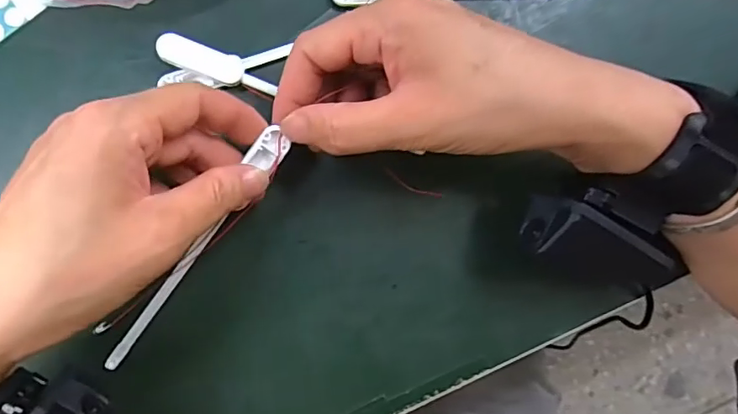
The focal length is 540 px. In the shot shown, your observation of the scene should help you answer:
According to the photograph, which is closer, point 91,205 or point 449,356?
point 91,205

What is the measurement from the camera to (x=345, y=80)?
262mm

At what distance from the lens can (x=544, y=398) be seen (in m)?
0.500

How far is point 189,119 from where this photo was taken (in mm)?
211

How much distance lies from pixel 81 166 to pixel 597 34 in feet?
0.877

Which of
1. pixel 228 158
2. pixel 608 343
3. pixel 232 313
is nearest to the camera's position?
pixel 228 158

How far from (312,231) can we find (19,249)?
0.143 meters

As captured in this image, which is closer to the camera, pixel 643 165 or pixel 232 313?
pixel 643 165

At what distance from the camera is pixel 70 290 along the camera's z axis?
167mm

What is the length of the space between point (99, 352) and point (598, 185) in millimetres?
247

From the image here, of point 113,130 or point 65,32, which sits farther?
point 65,32

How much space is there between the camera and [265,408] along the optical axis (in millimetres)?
271

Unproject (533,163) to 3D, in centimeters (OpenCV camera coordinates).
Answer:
(8.0, -2.2, 27.7)

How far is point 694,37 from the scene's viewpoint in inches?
12.18

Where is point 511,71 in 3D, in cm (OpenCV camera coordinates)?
(5.2, -5.0, 20.6)

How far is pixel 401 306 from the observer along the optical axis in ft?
0.923

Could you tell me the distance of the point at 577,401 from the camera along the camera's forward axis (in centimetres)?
105.7

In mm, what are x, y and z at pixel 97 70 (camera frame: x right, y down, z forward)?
(-144, -72, 268)

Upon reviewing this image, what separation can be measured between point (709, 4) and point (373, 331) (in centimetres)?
25.3

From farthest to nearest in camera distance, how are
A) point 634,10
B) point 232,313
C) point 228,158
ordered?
point 634,10
point 232,313
point 228,158

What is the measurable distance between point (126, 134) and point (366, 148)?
3.71 inches

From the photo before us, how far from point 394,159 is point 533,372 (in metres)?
0.305

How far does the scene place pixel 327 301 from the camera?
0.279 m
